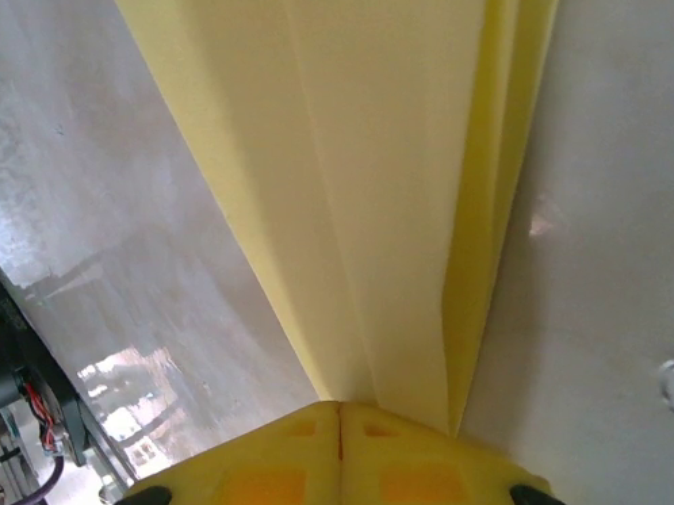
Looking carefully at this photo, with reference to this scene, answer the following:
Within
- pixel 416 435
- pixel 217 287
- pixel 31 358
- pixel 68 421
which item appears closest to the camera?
pixel 416 435

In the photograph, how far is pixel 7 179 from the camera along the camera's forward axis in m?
0.256

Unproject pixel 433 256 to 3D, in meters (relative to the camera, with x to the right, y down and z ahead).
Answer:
(0.013, 0.000, 0.070)

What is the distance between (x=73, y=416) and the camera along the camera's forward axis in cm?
32.8

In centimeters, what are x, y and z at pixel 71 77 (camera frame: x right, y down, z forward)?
(-7.4, -4.9, 14.5)

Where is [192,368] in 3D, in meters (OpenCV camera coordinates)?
(-0.041, 0.033, 0.153)

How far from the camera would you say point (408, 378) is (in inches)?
3.27

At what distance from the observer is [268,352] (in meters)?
0.115

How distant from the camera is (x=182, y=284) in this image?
0.137 meters

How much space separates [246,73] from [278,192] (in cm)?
2.0

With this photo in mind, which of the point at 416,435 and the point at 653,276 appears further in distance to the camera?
the point at 416,435

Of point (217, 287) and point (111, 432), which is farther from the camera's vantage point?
point (111, 432)

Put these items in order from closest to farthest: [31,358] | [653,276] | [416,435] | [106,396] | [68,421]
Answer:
[653,276] < [416,435] < [106,396] < [68,421] < [31,358]

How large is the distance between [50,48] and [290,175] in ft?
0.356

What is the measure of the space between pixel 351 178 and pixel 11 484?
1.364 m

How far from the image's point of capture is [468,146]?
6.0 centimetres

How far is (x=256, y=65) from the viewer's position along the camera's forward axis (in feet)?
0.270

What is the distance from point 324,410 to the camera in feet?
0.282

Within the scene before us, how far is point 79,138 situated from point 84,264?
0.061m

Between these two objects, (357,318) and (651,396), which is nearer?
(651,396)

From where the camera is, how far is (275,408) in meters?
0.122

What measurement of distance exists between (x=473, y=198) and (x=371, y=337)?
0.033 m
